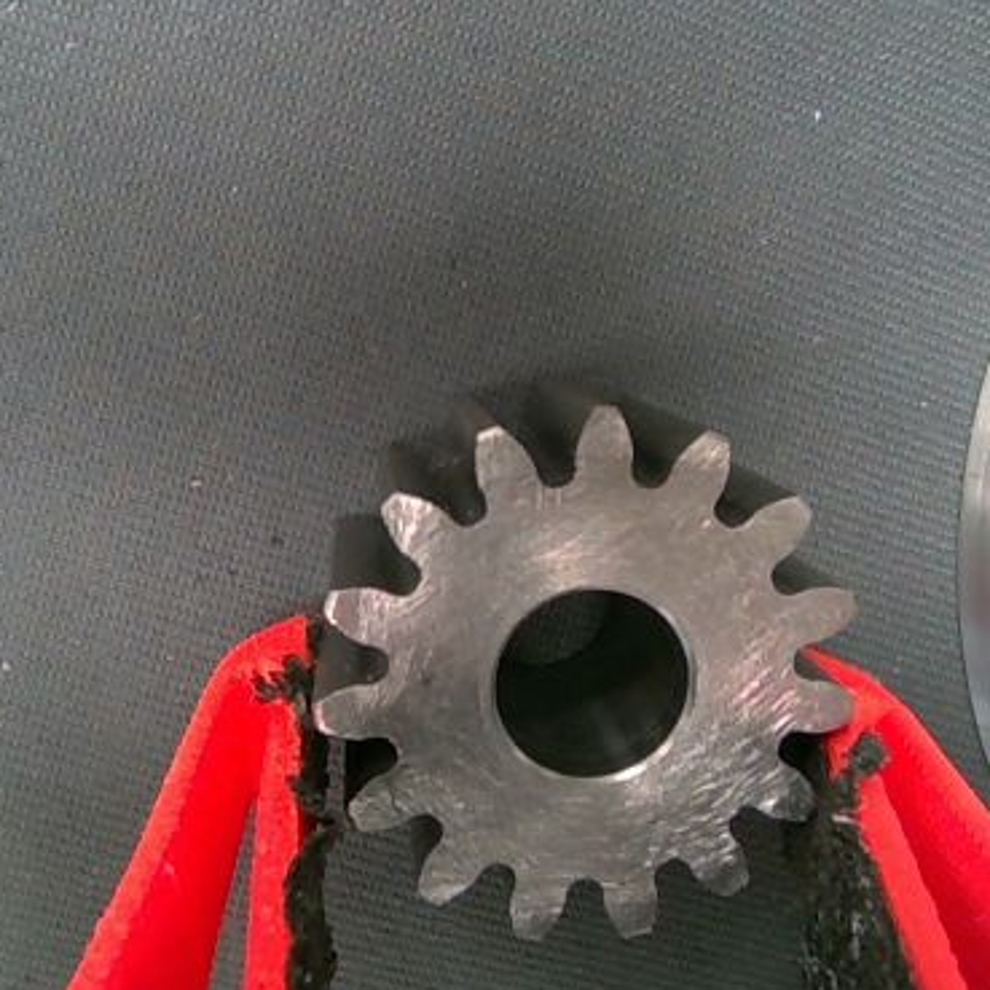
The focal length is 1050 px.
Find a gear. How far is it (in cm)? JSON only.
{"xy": [602, 763], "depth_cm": 8.2}
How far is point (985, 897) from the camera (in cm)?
6.8
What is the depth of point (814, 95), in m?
0.10
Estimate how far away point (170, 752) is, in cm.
10.1
